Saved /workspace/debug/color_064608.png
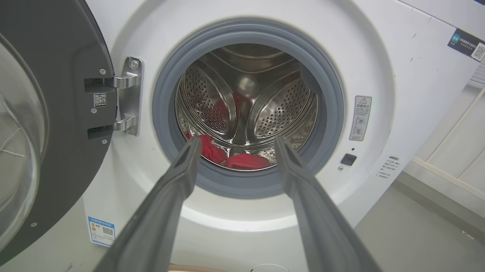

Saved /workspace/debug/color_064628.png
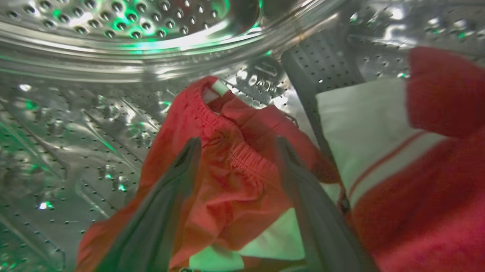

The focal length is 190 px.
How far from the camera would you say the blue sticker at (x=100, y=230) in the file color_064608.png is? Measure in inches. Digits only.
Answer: 18.1
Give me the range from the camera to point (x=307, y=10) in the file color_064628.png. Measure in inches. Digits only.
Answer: 8.6
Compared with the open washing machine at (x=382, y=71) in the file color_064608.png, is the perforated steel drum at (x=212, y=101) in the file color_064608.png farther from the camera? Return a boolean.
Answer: true
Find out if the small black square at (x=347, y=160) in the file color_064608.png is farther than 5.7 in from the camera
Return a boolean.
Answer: true
